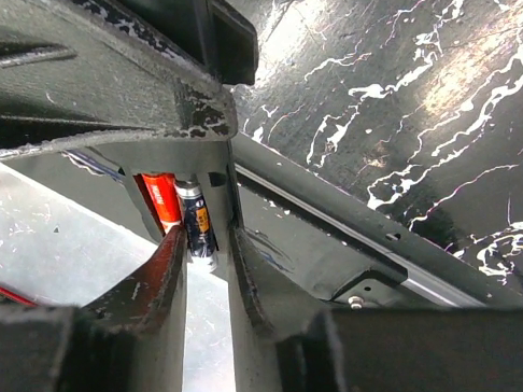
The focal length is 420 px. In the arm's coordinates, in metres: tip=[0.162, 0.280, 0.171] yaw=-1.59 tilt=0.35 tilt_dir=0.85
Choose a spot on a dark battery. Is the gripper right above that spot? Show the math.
Dark battery: at (193, 205)
Where the gripper would land: (210, 237)
Error right in the image ≈ -0.003 m
Error up in the image ≈ 0.019 m
Image right, in the arm's axes = (cos(yaw), sin(yaw)) = (cos(-1.59), sin(-1.59)) = (-0.019, -1.000)
Image up, in the arm's axes = (-sin(yaw), cos(yaw)) = (1.000, -0.019)
Move = error right · image right + error up · image up = -0.003 · (-0.019, -1.000) + 0.019 · (1.000, -0.019) = (0.019, 0.003) m
Target = tip + move = (0.162, 0.280) + (0.019, 0.003) = (0.181, 0.283) m
Length of the move = √(0.019² + 0.003²) = 0.019 m
Lined up (within 0.02 m)? 0.019 < 0.02, so yes
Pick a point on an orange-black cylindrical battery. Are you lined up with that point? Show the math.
Orange-black cylindrical battery: at (159, 183)
Where the gripper would land: (210, 237)
Error right in the image ≈ -0.013 m
Error up in the image ≈ 0.028 m
Image right, in the arm's axes = (cos(yaw), sin(yaw)) = (cos(-1.59), sin(-1.59)) = (-0.019, -1.000)
Image up, in the arm's axes = (-sin(yaw), cos(yaw)) = (1.000, -0.019)
Move = error right · image right + error up · image up = -0.013 · (-0.019, -1.000) + 0.028 · (1.000, -0.019) = (0.028, 0.012) m
Target = tip + move = (0.162, 0.280) + (0.028, 0.012) = (0.190, 0.292) m
Length of the move = √(0.028² + 0.012²) = 0.030 m
Lined up (within 0.02 m)? 0.030 ≥ 0.02, so no
